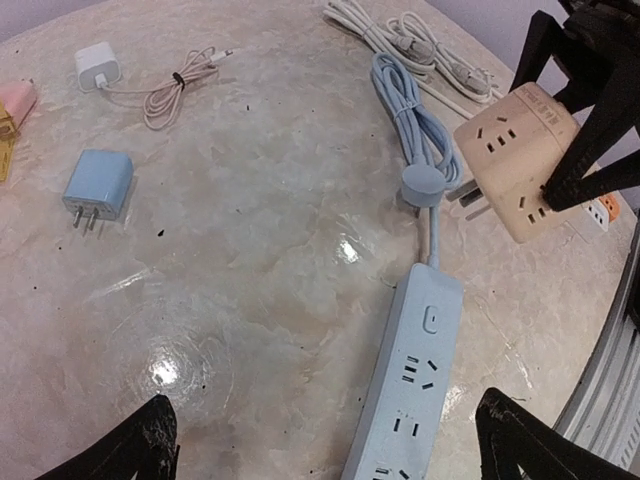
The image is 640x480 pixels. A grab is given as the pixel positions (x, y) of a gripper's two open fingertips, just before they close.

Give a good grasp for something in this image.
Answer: [[62, 181], [146, 205]]

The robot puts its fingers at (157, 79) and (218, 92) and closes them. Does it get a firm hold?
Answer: Yes

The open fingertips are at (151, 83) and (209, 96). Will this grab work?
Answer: Yes

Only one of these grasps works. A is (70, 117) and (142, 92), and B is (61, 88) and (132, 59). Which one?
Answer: B

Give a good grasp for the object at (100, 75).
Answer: [[69, 87], [127, 65]]

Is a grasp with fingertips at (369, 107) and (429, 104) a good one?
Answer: Yes

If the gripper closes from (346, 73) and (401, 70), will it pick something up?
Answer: No

